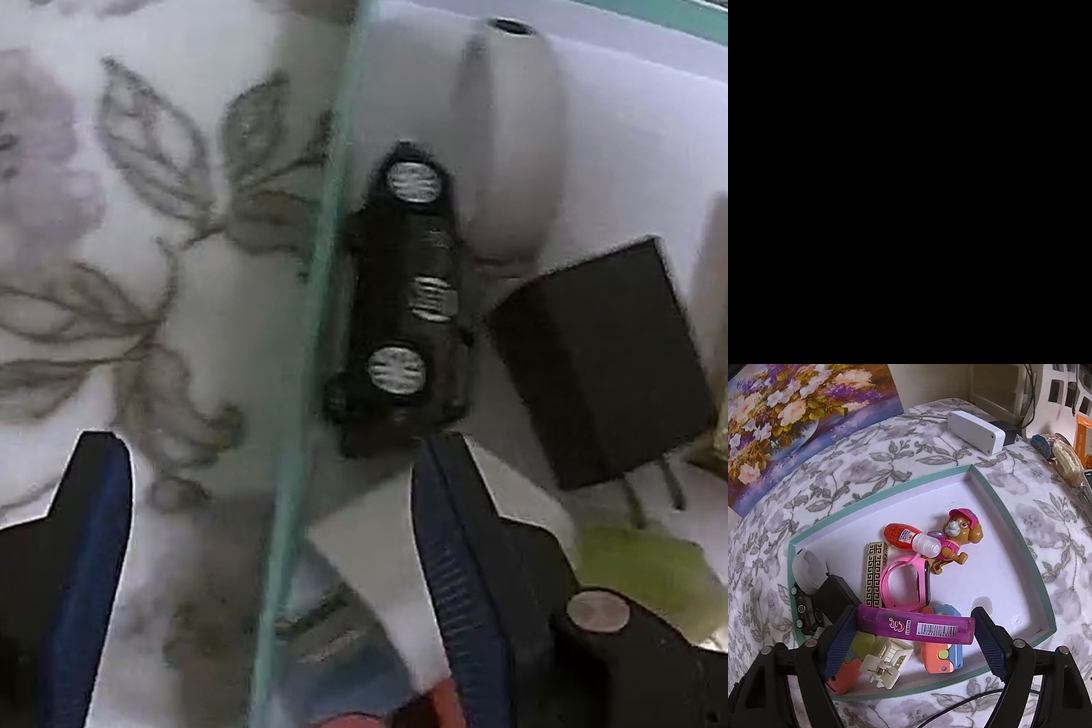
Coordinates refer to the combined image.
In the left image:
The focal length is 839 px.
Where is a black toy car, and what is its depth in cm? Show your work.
Pixel: (407, 314)
Opposite edges: (392, 452), (425, 150)
Apparent size = sqrt((425 - 392)^2 + (452 - 150)^2) = 304 px
Real size: about 6.8 cm
Depth = focal length * real size / apparent size = 839 * 6.8 / 304 = 18.8 cm
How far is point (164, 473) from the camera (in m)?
0.191
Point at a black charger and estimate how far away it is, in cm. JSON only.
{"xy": [610, 383], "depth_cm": 17.6}
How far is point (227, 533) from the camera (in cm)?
18.7
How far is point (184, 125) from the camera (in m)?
0.227
